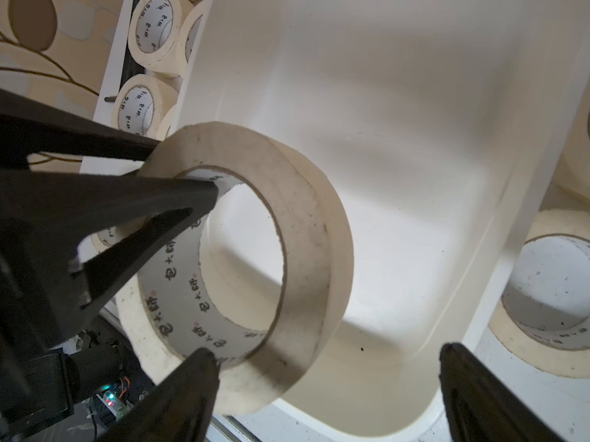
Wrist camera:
Question: the surface at <272, 40> or the surface at <44, 296> nearer to camera
Answer: surface at <44, 296>

Question: the surface at <299, 75> or the surface at <457, 373> nearer to camera
Answer: surface at <457, 373>

Question: the surface at <254, 255> or the surface at <413, 327> nearer to camera
Answer: surface at <413, 327>

Question: distance from the surface at <280, 36> to the surface at <44, 296>, in millimeters? Number only.
Answer: 355

Question: What's the depth to the surface at <280, 36>, in millimeters? Number only.
Answer: 340

